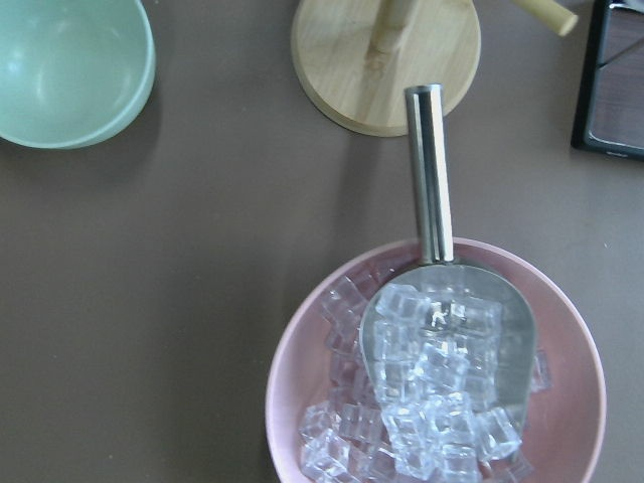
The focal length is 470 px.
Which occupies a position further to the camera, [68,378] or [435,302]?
[68,378]

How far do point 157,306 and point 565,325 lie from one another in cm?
28.9

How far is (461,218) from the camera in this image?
1.221 feet

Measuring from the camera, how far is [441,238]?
0.810ft

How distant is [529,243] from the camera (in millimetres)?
372

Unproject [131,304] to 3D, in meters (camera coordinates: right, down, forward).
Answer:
(-0.150, 0.050, 0.365)

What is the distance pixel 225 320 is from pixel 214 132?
0.491 ft

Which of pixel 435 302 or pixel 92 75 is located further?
pixel 92 75

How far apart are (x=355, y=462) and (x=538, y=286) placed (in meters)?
0.16

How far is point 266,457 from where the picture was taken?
361 millimetres

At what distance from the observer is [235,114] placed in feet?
1.22

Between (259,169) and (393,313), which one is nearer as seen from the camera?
(393,313)

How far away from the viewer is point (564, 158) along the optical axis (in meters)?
0.38

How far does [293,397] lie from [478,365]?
12.3 centimetres

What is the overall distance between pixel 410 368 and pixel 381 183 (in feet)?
0.51

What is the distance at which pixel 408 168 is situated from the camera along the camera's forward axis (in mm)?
373

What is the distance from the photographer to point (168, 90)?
1.220 feet

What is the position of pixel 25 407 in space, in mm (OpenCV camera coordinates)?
(-231, 130, 360)

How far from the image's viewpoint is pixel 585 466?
26.8cm

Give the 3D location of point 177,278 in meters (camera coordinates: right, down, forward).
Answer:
(-0.115, 0.030, 0.366)
